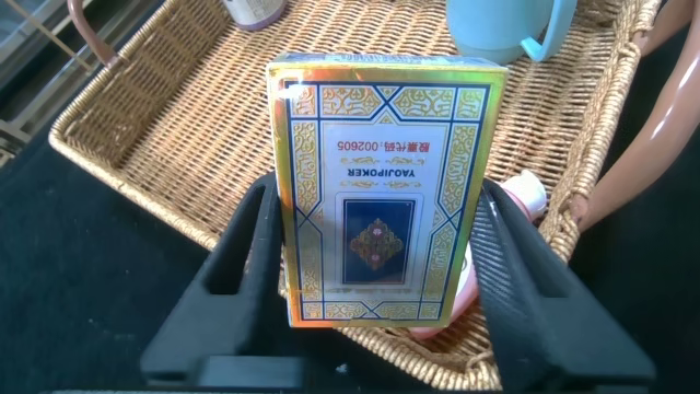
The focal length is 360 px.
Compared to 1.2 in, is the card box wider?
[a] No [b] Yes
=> b
